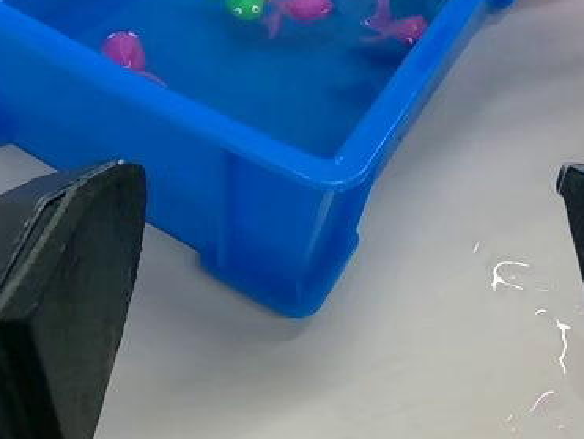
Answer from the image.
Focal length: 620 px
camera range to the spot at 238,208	0.181 m
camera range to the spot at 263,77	0.254 m
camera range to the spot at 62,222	0.069 m
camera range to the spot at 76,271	0.070 m
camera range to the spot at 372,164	0.159 m
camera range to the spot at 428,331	0.209 m
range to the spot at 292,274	0.191 m
